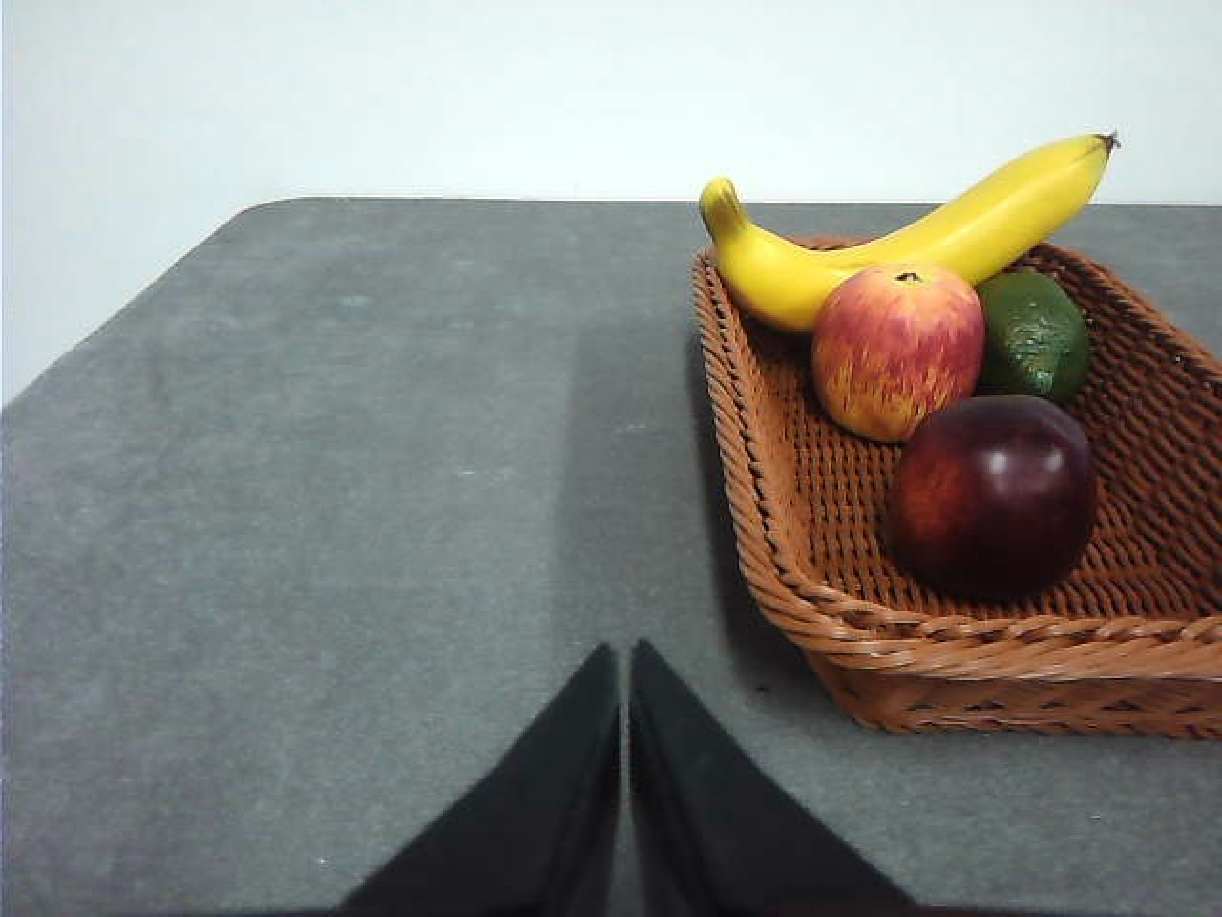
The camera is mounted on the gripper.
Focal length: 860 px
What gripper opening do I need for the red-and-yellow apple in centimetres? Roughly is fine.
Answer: 7 cm
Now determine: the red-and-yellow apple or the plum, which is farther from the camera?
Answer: the red-and-yellow apple
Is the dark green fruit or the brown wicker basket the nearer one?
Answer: the brown wicker basket
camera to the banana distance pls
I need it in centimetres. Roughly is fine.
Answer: 40 cm
